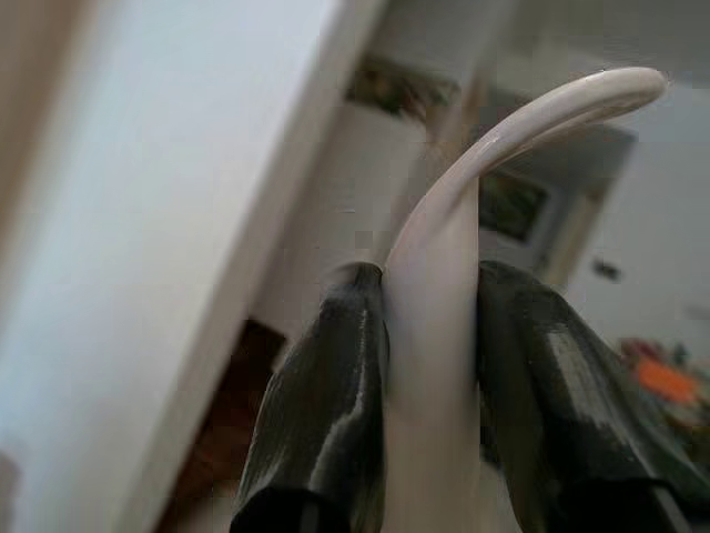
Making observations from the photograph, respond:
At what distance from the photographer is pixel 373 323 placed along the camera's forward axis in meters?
0.071

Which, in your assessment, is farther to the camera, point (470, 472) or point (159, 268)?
point (159, 268)

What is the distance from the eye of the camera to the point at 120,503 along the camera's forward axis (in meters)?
0.763

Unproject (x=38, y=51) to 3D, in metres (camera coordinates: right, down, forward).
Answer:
(-0.564, -0.370, 0.795)

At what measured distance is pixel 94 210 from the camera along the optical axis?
0.774 metres

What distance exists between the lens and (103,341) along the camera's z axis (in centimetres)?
76.6

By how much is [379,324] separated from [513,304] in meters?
0.021

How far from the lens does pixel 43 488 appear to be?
0.788 metres

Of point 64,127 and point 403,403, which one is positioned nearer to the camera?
point 403,403

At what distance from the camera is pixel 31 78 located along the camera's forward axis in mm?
802

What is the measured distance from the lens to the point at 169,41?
78.2cm

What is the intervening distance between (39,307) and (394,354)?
913mm

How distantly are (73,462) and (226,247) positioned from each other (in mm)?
471

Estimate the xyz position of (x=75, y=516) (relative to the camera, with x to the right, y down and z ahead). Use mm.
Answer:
(-486, 443, 776)

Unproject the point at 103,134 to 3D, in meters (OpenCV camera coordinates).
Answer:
(-0.448, -0.222, 0.792)

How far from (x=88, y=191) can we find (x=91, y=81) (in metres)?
0.207

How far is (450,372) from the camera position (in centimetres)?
8.3

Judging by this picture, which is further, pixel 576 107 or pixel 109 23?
pixel 109 23

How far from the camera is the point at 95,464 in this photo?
76.9 cm

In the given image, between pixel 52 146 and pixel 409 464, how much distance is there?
0.933 meters

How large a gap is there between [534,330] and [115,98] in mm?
915
